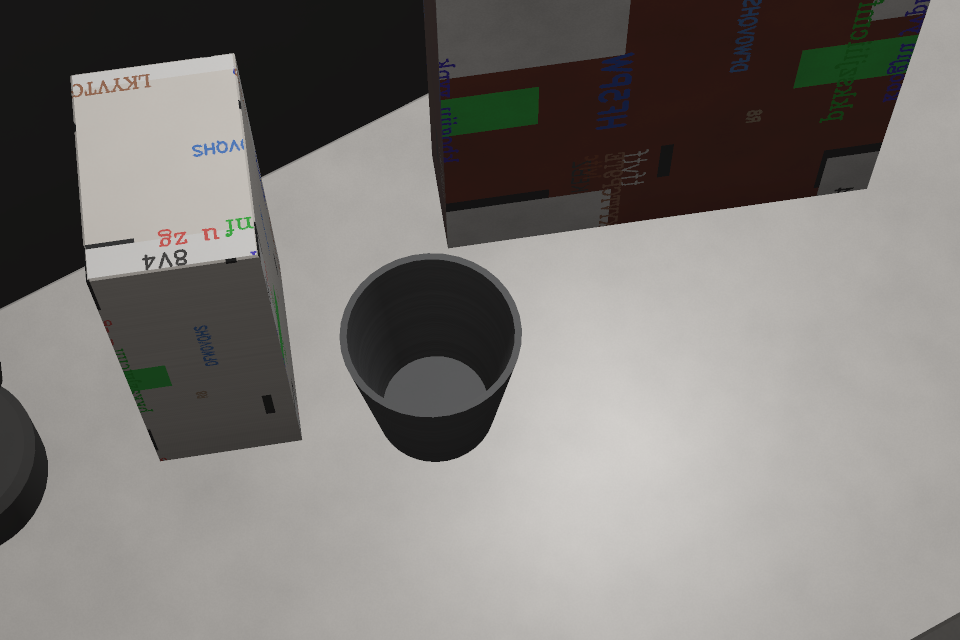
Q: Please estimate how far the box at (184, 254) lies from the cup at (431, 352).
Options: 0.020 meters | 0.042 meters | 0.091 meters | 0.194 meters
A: 0.194 meters
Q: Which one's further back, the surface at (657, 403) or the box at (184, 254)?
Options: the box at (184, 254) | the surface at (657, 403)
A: the surface at (657, 403)
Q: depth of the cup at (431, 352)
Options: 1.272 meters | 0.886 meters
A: 0.886 meters
